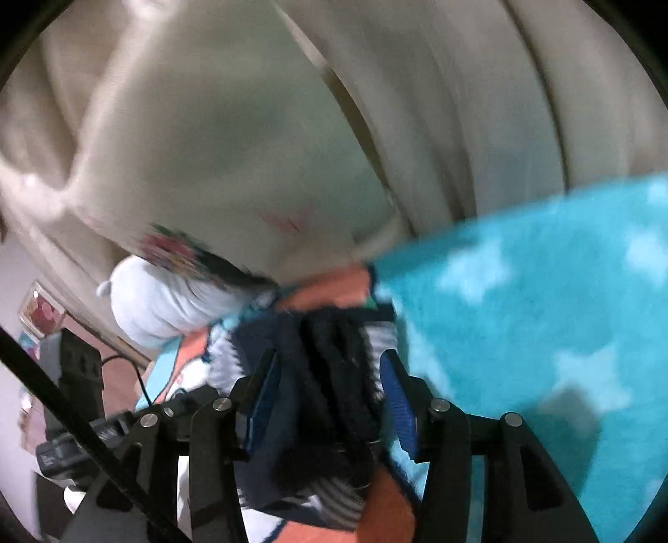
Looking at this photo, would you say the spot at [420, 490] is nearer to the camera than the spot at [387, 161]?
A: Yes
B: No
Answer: A
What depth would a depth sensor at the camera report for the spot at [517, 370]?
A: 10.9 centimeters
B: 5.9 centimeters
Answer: A
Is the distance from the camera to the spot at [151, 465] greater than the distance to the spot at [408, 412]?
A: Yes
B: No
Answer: B
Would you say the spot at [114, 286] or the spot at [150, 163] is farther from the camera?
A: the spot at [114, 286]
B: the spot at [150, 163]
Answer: A
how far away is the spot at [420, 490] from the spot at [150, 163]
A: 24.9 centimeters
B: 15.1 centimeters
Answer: A
